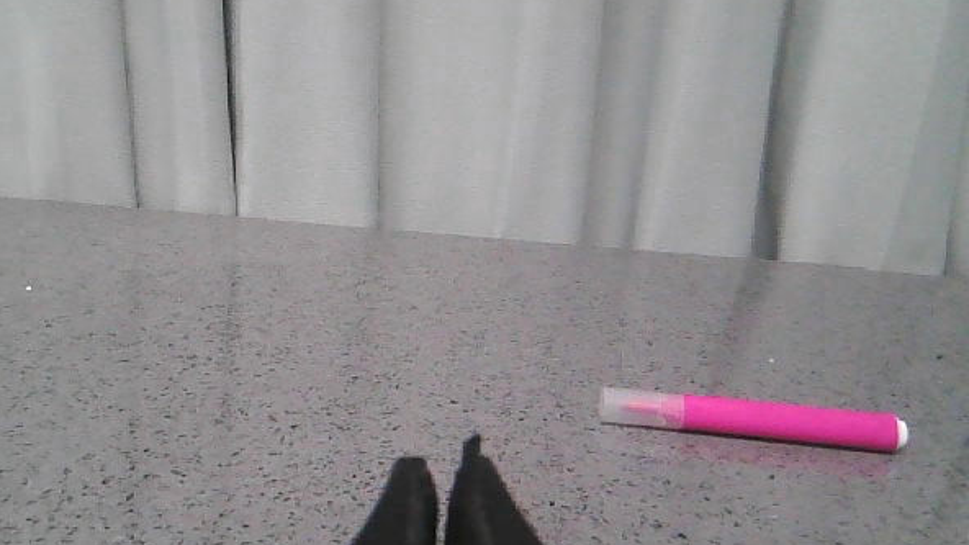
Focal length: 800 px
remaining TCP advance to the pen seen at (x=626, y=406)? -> Around 21.5 centimeters.
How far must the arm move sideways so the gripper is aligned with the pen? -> Right: 8.2 centimeters.
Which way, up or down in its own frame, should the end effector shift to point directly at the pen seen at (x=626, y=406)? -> Down.
